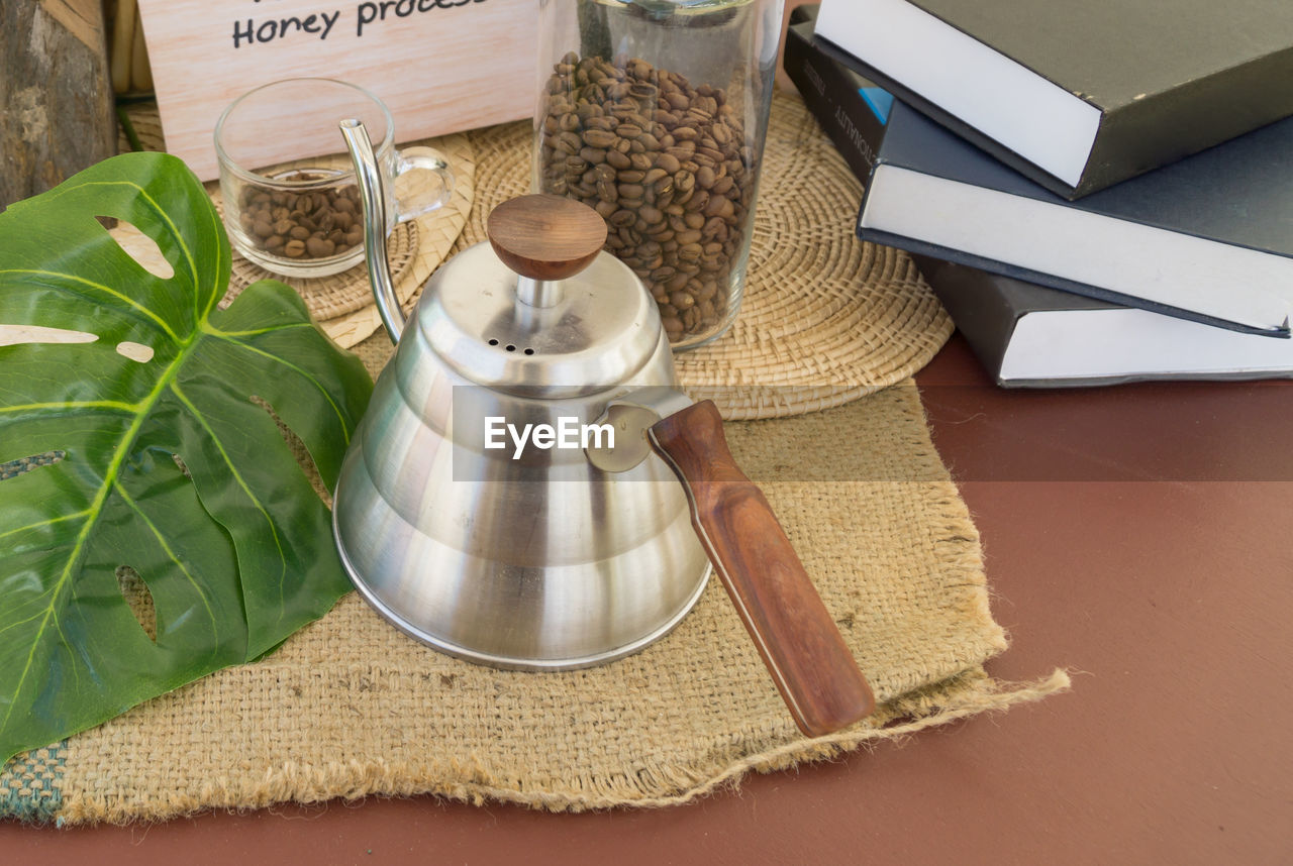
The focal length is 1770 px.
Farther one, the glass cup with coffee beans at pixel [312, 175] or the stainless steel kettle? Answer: the glass cup with coffee beans
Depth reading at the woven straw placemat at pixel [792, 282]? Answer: 0.880 meters
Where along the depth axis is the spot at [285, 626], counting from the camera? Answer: 0.710 meters
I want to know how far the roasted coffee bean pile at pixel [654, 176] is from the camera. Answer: 0.766 meters
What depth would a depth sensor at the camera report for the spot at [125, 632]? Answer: 0.686 meters
